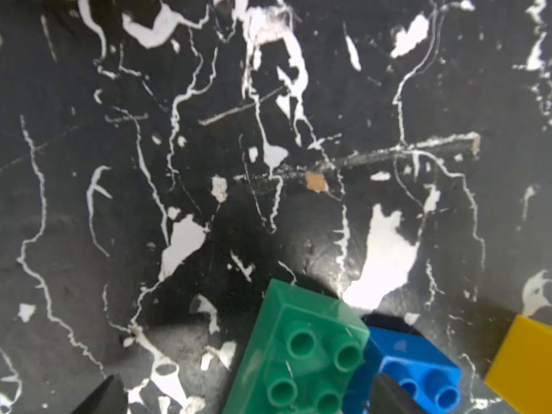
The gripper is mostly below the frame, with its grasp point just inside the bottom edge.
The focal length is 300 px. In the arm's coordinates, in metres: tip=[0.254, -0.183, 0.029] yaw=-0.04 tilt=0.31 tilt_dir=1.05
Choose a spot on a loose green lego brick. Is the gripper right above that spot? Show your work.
Loose green lego brick: at (291, 392)
Spot straight below the gripper: (250, 390)
Offset right in the image ≈ 0.012 m
Offset up in the image ≈ 0.001 m
Image right, in the arm's axes = (cos(yaw), sin(yaw)) = (cos(-0.04), sin(-0.04)) = (0.999, -0.040)
Image up, in the arm's axes = (-sin(yaw), cos(yaw)) = (0.040, 0.999)
Move = offset right * image right + offset up * image up = 0.012 * (0.999, -0.040) + 0.001 * (0.040, 0.999) = (0.012, 0.001) m
Target = tip + move = (0.254, -0.183) + (0.012, 0.001) = (0.266, -0.182) m
Distance to move = sqrt(0.012^2 + 0.001^2) = 0.012 m
Lined up (within 0.02 m)? 0.012 < 0.02, so yes
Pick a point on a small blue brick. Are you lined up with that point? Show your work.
Small blue brick: at (418, 378)
Spot straight below the gripper: (250, 390)
Offset right in the image ≈ 0.058 m
Offset up in the image ≈ -0.001 m
Image right, in the arm's axes = (cos(yaw), sin(yaw)) = (cos(-0.04), sin(-0.04)) = (0.999, -0.040)
Image up, in the arm's axes = (-sin(yaw), cos(yaw)) = (0.040, 0.999)
Move = offset right * image right + offset up * image up = 0.058 * (0.999, -0.040) + (-0.001) * (0.040, 0.999) = (0.058, -0.003) m
Target = tip + move = (0.254, -0.183) + (0.058, -0.003) = (0.312, -0.186) m
Distance to move = sqrt(0.058^2 + (-0.003)^2) = 0.058 m
Lined up (within 0.02 m)? 0.058 >= 0.02, so no
